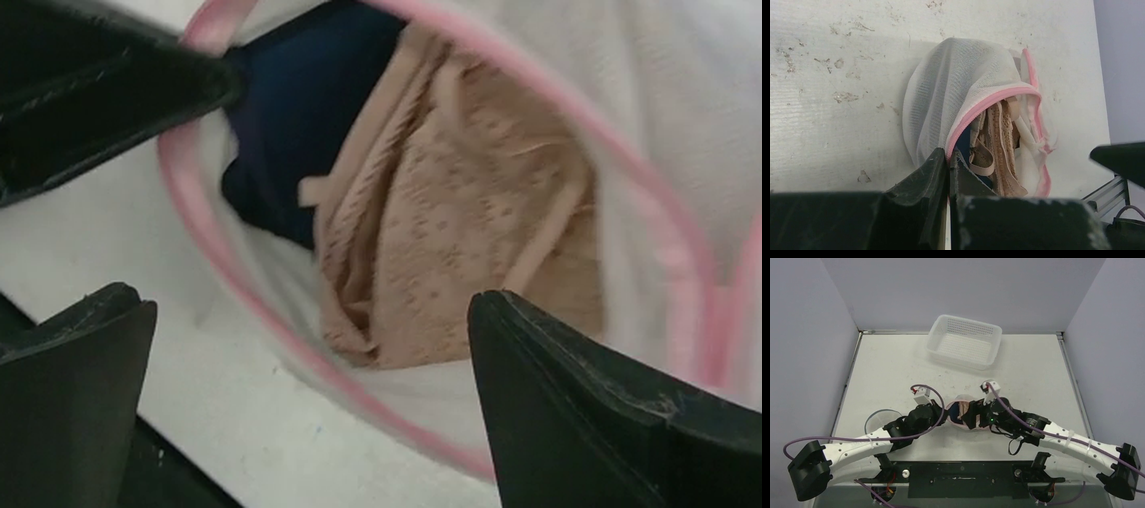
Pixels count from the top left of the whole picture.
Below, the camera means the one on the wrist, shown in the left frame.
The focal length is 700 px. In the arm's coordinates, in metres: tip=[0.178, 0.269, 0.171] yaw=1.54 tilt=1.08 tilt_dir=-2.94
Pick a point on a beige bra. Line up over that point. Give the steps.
Beige bra: at (448, 207)
Spot straight below the gripper: (399, 307)
Error right in the image ≈ 0.017 m
Error up in the image ≈ 0.030 m
Image right, in the arm's axes = (cos(yaw), sin(yaw)) = (cos(1.54), sin(1.54)) = (0.031, 1.000)
Image up, in the arm's axes = (-sin(yaw), cos(yaw)) = (-1.000, 0.031)
Move = error right · image right + error up · image up = 0.017 · (0.031, 1.000) + 0.030 · (-1.000, 0.031) = (-0.029, 0.018) m
Target = tip + move = (0.178, 0.269) + (-0.029, 0.018) = (0.149, 0.287) m
Distance to move = √((-0.029)² + 0.018²) = 0.034 m
Lined up before moving (within 0.02 m)? 0.034 ≥ 0.02, so no
